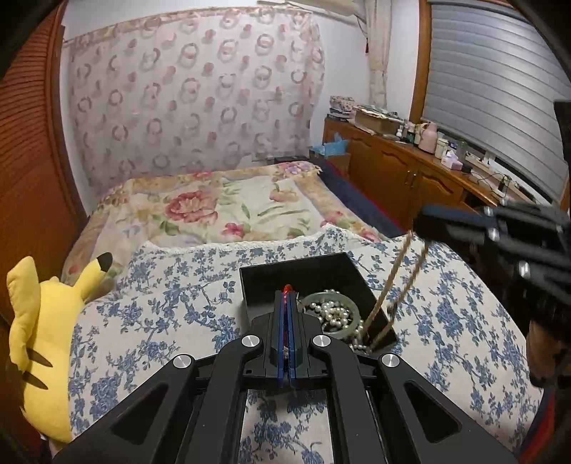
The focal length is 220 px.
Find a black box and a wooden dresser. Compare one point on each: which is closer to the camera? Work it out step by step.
Black box: pixel (316, 274), depth: about 26.0 cm
Wooden dresser: pixel (401, 177), depth: about 133.8 cm
Comparison: 26.0 < 133.8
Answer: black box
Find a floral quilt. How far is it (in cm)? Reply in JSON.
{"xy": [175, 300], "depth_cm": 24.9}
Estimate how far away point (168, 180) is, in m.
1.096
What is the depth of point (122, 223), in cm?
75.9
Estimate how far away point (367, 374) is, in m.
0.063
